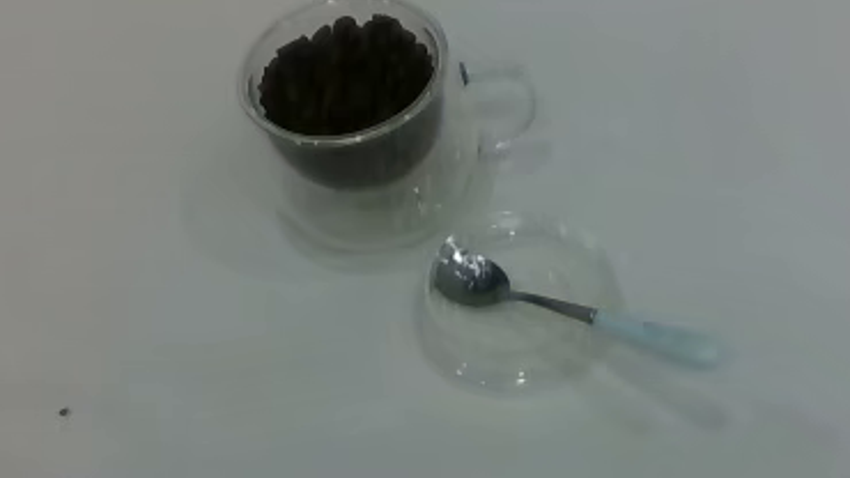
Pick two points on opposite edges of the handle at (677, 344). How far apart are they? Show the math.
Real size ≈ 5.4 cm
Endpoints: (594, 324), (723, 356)
Size in the image = √((723 - 594)² + (356 - 324)²) = 133 px
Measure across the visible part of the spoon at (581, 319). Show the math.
Real size ≈ 12.4 cm
Endpoints: (438, 265), (709, 367)
Size in the image = √((709 - 438)² + (367 - 265)²) = 290 px
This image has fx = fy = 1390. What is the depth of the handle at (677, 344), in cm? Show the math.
Distance from the camera = focal length × real size / size in the image = 1390 × 5.4 / 133 = 56.4 cm
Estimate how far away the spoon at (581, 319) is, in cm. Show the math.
Distance from the camera = focal length × real size / size in the image = 1390 × 12.4 / 290 = 59.4 cm
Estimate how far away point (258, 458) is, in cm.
56.0
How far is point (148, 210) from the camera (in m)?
0.636
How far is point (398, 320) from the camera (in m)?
0.588
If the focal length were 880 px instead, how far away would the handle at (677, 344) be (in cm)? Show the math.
Distance from the camera = focal length × real size / size in the image = 880 × 5.4 / 133 = 35.7 cm
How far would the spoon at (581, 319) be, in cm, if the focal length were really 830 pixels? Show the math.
Distance from the camera = focal length × real size / size in the image = 830 × 12.4 / 290 = 35.5 cm
